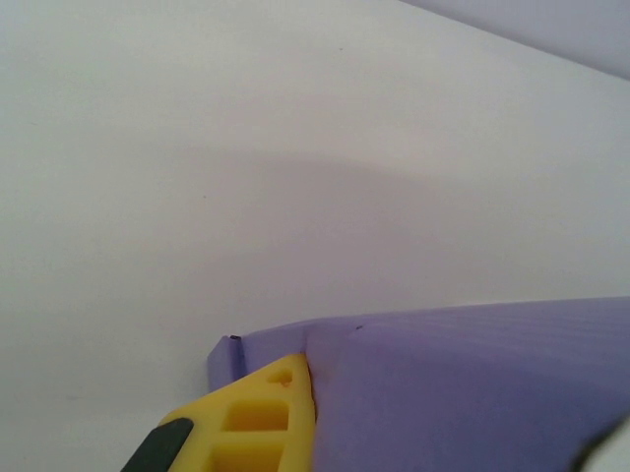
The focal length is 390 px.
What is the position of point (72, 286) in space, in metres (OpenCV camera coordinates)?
(-0.109, 0.023, 0.175)

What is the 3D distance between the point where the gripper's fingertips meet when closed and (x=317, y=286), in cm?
12.5

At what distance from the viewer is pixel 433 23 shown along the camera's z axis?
40.4 cm

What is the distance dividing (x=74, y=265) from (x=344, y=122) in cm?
19.9

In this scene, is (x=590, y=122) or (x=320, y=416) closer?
(x=320, y=416)

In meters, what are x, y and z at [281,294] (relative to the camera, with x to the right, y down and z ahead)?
(-0.016, 0.032, 0.209)

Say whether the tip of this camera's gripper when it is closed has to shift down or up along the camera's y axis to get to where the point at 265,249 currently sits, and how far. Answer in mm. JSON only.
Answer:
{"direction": "up", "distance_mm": 27}

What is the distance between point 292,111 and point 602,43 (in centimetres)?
44.0

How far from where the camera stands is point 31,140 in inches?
7.83

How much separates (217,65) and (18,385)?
21.9 centimetres

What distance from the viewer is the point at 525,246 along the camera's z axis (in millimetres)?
295

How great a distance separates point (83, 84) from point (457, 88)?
1.014 ft

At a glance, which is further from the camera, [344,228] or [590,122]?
[590,122]

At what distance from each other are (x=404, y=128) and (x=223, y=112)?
0.472ft

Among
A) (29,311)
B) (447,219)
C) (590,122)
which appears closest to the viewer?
(29,311)

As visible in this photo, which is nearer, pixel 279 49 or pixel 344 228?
pixel 344 228

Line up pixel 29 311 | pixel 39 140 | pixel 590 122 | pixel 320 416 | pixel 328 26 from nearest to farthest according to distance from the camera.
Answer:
pixel 320 416 → pixel 29 311 → pixel 39 140 → pixel 328 26 → pixel 590 122

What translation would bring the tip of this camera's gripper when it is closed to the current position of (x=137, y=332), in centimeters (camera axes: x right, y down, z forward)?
(-8.2, 1.0, 8.3)

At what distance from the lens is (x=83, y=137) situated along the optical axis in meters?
0.209

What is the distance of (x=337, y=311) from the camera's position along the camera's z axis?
0.215 m

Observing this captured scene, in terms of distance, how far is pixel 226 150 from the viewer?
23.9cm

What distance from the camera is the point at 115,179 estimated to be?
20.5 centimetres

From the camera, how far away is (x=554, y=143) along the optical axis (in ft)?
1.250

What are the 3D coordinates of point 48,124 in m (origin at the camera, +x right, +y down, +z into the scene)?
(-0.141, -0.060, 0.206)

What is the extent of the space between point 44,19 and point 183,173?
13.4cm

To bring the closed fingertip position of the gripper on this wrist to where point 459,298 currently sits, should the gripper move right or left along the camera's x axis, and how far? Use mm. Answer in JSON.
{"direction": "right", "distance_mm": 94}

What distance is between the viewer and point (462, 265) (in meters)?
0.263
